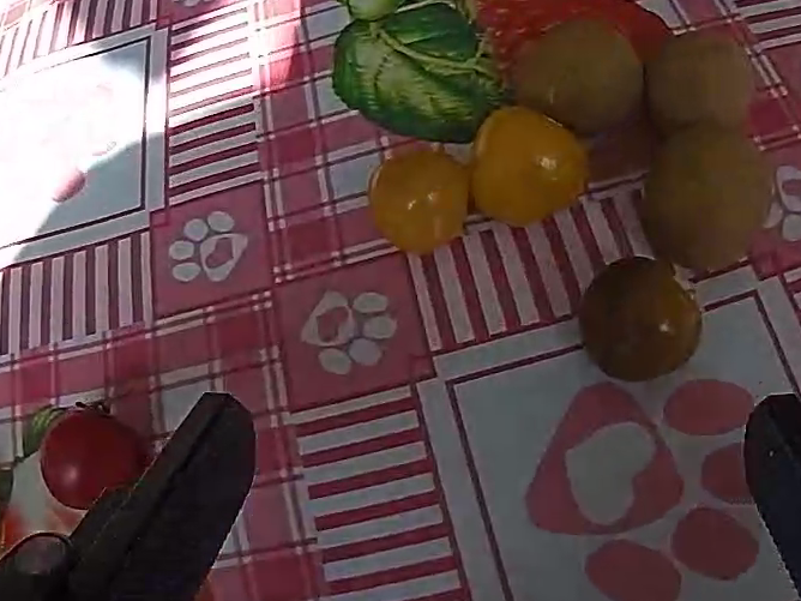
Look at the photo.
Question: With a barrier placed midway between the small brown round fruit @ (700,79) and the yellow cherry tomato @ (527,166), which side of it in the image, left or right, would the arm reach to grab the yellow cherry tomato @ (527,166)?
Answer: left

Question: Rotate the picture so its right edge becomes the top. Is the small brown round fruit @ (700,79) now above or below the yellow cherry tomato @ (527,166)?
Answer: above

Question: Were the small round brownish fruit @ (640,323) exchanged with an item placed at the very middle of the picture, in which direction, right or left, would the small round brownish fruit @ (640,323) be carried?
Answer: left

